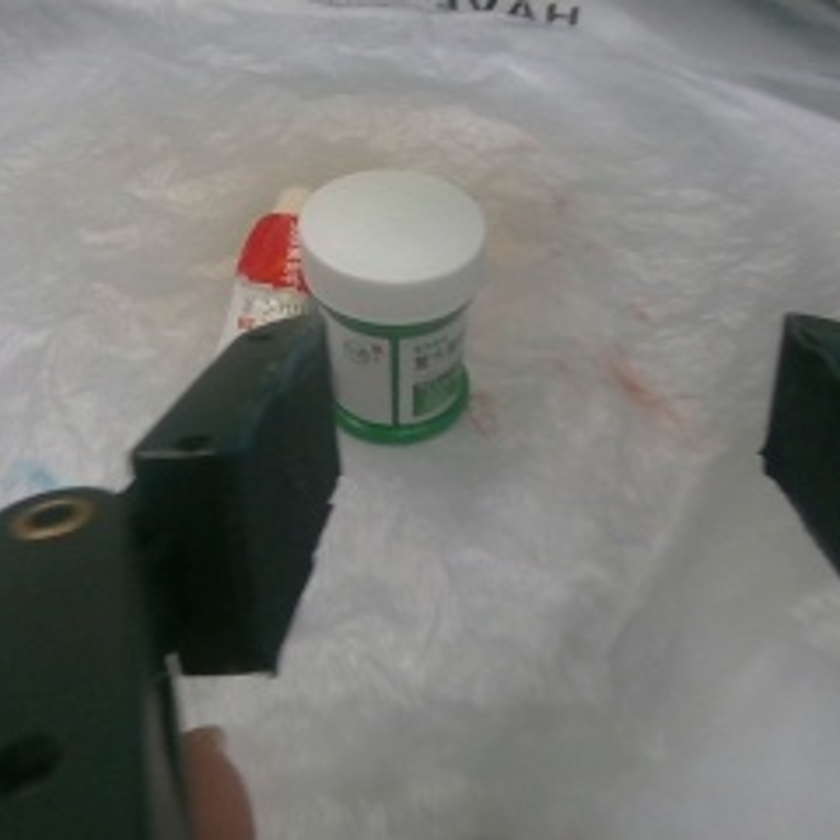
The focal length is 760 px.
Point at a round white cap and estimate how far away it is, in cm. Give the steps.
Position in the image: (386, 222)
Opposite edges: (302, 248), (481, 248)
Size in pixels = 481 - 302 = 179 px
Real size ≈ 3.7 cm
Depth = focal length * real size / size in pixels = 760 * 3.7 / 179 = 15.7 cm
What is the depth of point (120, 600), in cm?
5.9
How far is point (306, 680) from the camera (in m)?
0.151
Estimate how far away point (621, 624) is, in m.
0.169
